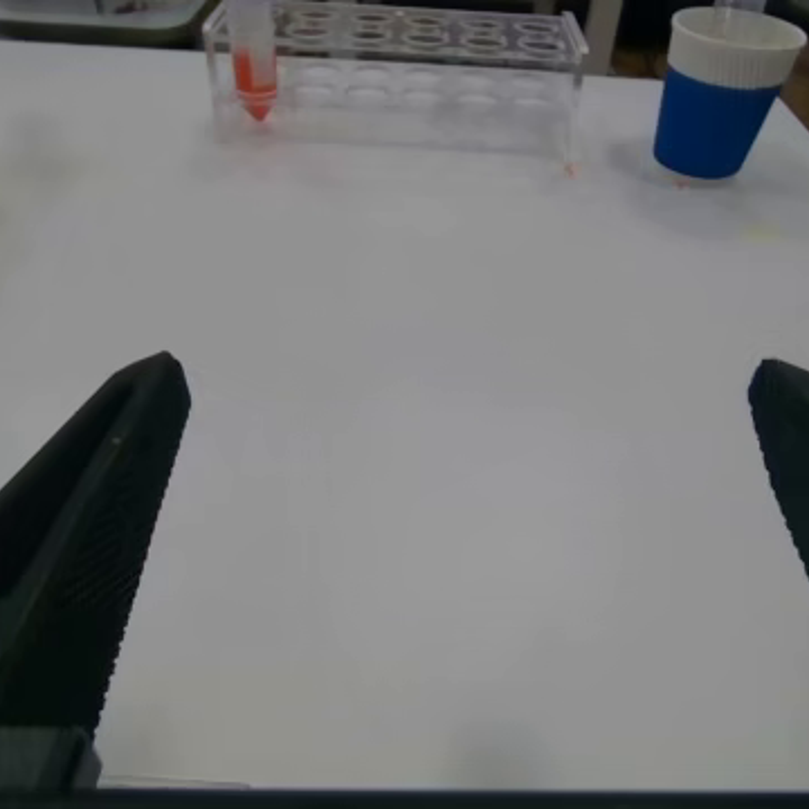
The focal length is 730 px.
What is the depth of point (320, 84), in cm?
49.2
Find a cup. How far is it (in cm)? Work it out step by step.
Pixel: (731, 66)
Opposite edges: (665, 86), (771, 101)
Span in the image = √((771 - 665)² + (101 - 86)²) = 107 px
Physical span ≈ 6.4 cm
Distance = focal length × physical span / span in the image = 730 × 6.4 / 107 = 43.7 cm
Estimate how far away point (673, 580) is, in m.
0.265
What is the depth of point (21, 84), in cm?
55.3
